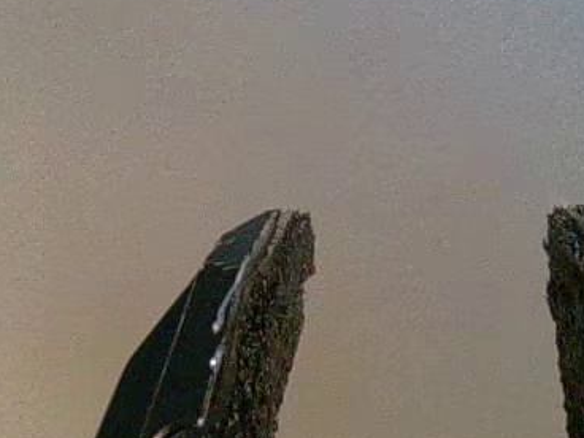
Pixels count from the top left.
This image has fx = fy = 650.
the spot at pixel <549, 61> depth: 29 cm
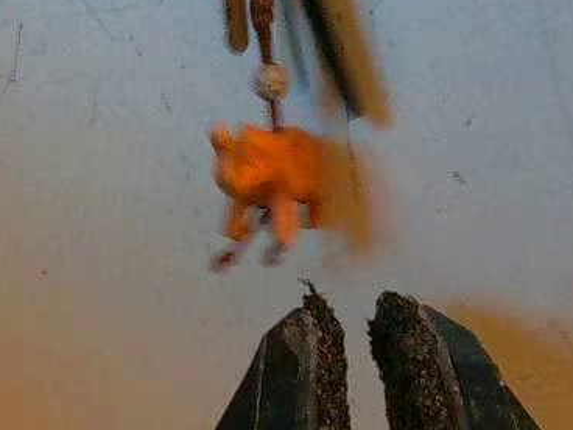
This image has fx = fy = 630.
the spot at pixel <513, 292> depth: 11 cm
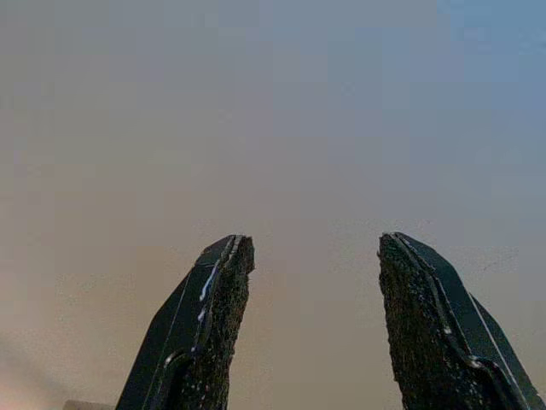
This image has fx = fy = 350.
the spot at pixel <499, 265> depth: 27 cm
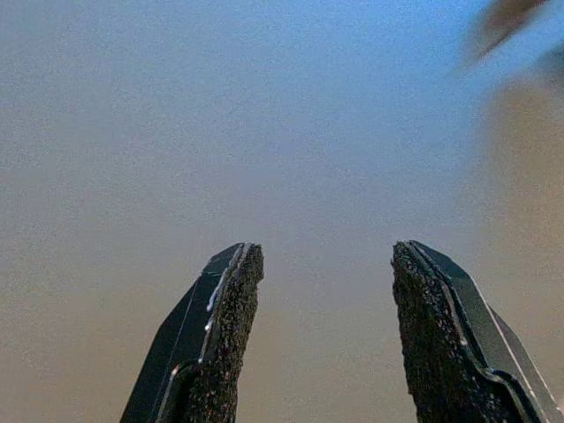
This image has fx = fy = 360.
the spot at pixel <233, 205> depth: 24 cm
